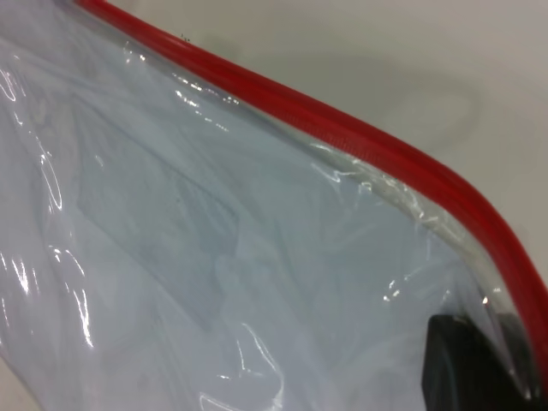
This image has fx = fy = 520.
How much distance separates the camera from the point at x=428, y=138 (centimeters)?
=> 25 centimeters from the camera.
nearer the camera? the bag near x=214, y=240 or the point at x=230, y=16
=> It looks like the bag near x=214, y=240 is nearer.
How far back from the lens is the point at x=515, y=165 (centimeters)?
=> Depth: 24 centimeters.
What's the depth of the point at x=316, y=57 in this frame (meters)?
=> I'd say 0.28 meters.
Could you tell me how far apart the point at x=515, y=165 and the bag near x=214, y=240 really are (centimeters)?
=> About 14 centimeters.
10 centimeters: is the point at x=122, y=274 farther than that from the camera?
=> yes
